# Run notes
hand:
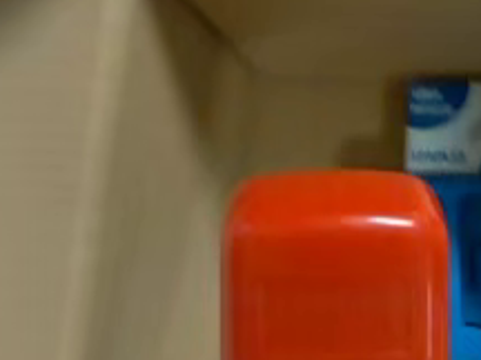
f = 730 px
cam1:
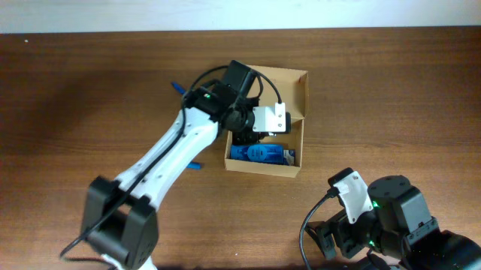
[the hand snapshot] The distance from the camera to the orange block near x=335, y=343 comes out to 0.059 m.
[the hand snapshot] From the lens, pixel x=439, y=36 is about 0.197 m away.
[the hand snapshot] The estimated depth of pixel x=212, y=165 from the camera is 0.244 m.
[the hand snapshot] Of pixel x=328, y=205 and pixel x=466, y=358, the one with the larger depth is pixel x=466, y=358.
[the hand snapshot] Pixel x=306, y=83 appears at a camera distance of 0.256 m.
